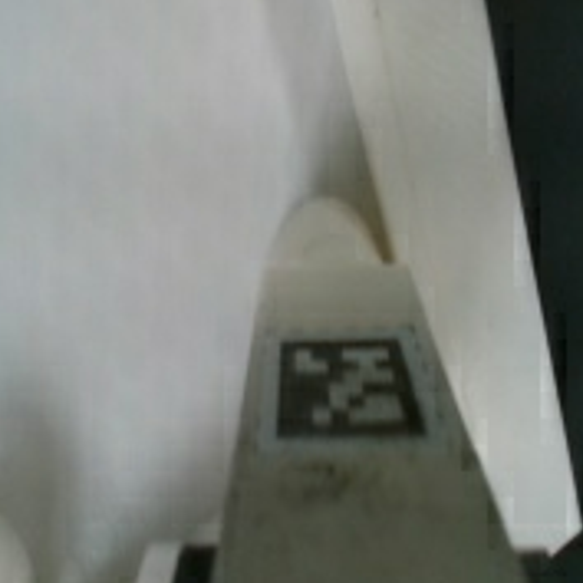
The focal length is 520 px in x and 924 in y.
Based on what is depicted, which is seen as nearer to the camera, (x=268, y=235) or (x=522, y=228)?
(x=522, y=228)

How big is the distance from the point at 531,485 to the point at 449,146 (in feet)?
0.172

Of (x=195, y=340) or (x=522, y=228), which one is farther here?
(x=195, y=340)

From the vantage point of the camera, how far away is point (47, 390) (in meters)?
0.146

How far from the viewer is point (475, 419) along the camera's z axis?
0.397 ft

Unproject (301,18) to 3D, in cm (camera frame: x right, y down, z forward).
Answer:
(0.2, -3.8, 12.9)

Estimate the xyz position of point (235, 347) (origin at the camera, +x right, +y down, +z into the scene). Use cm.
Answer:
(-1.5, 0.9, 14.3)

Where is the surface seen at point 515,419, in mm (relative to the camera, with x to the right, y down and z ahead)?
(53, 17, 121)

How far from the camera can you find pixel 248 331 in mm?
142

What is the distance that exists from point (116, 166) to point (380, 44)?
70 mm

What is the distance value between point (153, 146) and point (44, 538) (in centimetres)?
7.3

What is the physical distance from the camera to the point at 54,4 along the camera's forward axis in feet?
0.423

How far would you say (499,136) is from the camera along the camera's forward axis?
109 mm

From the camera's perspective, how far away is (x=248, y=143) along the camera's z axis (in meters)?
0.134

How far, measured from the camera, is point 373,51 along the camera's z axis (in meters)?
0.106

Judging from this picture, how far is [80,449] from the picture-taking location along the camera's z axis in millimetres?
148

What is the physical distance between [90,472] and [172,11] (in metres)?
0.076

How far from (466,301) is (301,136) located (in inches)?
1.86

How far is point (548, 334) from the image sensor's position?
14.5cm
